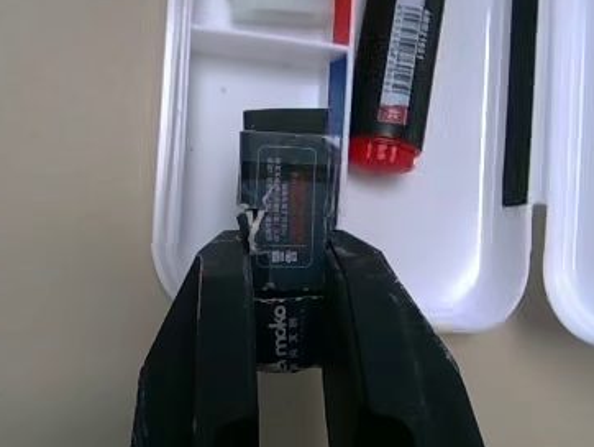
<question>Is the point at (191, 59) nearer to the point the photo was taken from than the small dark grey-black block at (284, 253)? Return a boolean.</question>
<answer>False</answer>
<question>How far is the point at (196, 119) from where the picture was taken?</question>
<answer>14.7 cm</answer>
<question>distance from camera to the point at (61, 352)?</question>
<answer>13.9 cm</answer>
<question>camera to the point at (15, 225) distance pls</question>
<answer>13.6 cm</answer>
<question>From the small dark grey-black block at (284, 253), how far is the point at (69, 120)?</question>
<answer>6.4 cm</answer>
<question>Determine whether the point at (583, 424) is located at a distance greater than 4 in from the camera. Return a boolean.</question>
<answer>True</answer>
